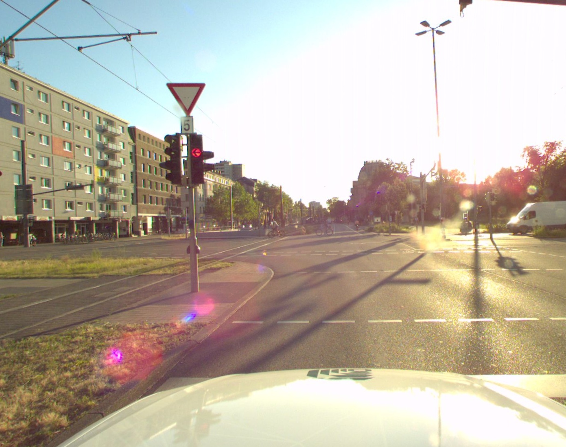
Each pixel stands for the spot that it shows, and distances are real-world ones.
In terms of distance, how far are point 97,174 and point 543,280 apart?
69.3 meters

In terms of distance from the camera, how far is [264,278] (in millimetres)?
10943

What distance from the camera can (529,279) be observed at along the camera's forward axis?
9.04 m

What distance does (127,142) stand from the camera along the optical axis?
76.4 m

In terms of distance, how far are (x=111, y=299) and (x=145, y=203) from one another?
7722 centimetres

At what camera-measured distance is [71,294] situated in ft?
33.6

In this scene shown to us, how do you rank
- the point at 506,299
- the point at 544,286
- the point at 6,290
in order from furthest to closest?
the point at 6,290 > the point at 544,286 > the point at 506,299

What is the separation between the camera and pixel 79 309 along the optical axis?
826cm

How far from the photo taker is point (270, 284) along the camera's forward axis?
10.0 metres

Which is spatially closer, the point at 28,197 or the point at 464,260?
the point at 464,260

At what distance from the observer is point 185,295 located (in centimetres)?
877

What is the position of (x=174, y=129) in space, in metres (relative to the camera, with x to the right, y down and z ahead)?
(-2.50, -2.21, 9.85)

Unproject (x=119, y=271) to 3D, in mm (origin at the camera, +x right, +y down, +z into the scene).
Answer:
(-5374, 1599, 14224)

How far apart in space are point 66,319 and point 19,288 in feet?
17.1

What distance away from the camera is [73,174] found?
6181 cm

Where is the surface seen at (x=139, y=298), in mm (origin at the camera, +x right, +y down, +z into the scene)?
(-2928, 1561, 8788)

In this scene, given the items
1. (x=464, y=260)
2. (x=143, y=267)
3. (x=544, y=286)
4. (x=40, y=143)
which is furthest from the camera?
(x=40, y=143)

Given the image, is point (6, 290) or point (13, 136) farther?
point (13, 136)

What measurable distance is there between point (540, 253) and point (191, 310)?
15161 mm

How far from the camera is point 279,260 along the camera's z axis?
15.8 metres

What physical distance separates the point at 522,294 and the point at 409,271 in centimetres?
402

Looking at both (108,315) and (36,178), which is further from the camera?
(36,178)

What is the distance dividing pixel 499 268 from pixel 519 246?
8995mm
